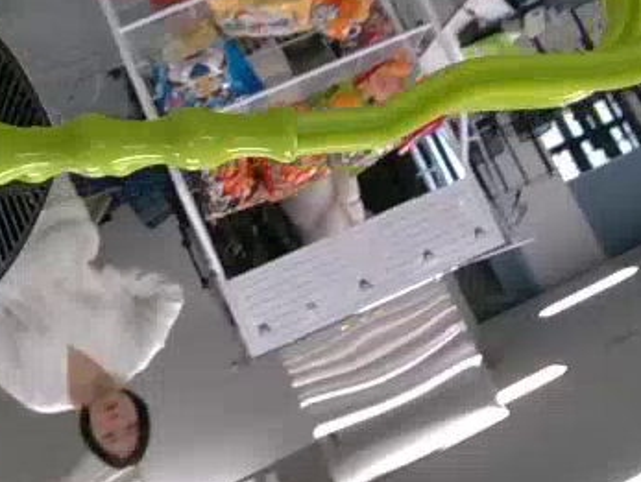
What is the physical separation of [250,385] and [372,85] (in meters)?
2.750

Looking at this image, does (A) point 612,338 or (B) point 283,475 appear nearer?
(B) point 283,475

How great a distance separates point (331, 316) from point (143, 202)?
2829 millimetres

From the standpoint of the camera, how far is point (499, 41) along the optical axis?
2738 mm

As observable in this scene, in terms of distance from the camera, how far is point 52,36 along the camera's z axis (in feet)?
9.337

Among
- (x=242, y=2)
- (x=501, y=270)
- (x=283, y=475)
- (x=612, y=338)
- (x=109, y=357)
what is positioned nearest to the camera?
(x=242, y=2)

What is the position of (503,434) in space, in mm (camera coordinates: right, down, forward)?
(1139, 1205, 4806)

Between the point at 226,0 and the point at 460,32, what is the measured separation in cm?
114.8

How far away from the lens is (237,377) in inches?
167.28

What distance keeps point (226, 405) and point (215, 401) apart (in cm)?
6.6

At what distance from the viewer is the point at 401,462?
398.8cm

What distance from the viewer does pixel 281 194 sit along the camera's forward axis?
1836mm

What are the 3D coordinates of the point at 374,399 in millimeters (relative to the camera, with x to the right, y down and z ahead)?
(274, 824, 3955)

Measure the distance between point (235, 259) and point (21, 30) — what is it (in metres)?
1.387

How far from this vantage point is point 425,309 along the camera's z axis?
399.6 centimetres

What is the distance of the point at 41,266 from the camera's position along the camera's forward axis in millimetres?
2105

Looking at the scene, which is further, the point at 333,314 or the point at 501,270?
the point at 501,270

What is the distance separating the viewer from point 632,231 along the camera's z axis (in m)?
9.634

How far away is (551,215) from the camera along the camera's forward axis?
9.476 meters

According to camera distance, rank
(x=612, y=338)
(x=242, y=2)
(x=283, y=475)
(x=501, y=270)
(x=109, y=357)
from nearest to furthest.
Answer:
(x=242, y=2) → (x=109, y=357) → (x=283, y=475) → (x=612, y=338) → (x=501, y=270)

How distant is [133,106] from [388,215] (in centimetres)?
244.7

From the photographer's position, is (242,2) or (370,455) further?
(370,455)

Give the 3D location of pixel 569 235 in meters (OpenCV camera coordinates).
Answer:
(3.149, -0.093, 9.490)
